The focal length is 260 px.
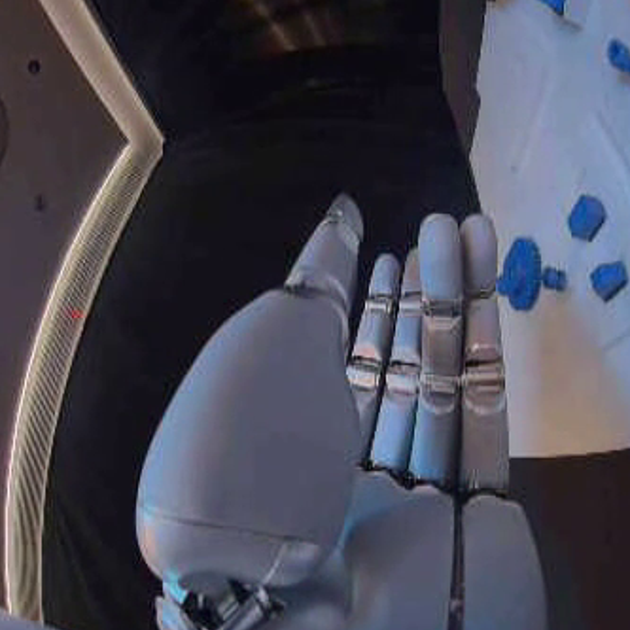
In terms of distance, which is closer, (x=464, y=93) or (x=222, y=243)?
(x=464, y=93)

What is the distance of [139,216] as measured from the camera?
0.963 metres

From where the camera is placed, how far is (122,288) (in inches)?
32.89

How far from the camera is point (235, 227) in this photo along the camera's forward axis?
30.26 inches

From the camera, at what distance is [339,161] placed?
767 millimetres

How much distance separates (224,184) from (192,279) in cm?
32.5

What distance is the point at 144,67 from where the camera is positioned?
0.910 m

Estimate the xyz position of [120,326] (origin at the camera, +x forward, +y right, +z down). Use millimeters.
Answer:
(774, -718, 33)

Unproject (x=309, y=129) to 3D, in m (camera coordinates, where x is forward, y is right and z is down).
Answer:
(0.863, -0.023, -0.562)

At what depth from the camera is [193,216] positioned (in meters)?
0.848

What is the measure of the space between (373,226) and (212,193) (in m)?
0.603

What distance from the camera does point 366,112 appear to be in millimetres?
835

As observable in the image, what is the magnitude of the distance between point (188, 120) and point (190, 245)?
2.507ft

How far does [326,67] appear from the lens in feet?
2.958

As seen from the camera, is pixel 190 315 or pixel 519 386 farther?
pixel 190 315

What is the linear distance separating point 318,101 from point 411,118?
1.283 ft

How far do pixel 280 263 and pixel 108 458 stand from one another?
76.7cm

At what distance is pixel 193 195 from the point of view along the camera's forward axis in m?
0.892

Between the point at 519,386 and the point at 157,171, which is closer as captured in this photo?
the point at 519,386

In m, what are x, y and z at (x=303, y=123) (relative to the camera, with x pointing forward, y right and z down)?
(0.885, -0.045, -0.598)

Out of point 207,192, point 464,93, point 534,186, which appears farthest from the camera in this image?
point 207,192

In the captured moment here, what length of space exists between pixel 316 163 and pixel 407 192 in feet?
1.015

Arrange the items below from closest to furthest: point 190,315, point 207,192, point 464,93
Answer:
point 464,93 → point 190,315 → point 207,192
